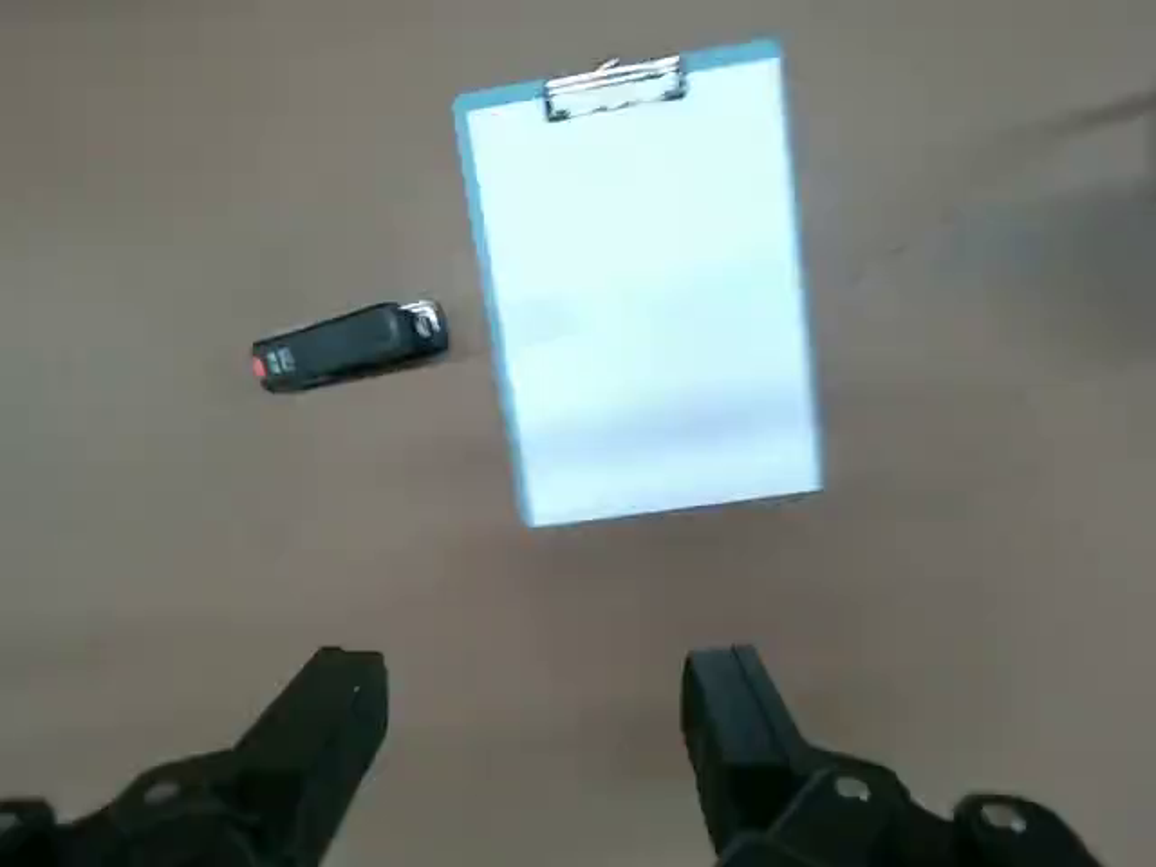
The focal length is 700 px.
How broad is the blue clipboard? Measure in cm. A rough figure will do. 22 cm.
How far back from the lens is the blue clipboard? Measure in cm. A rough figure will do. 48 cm.
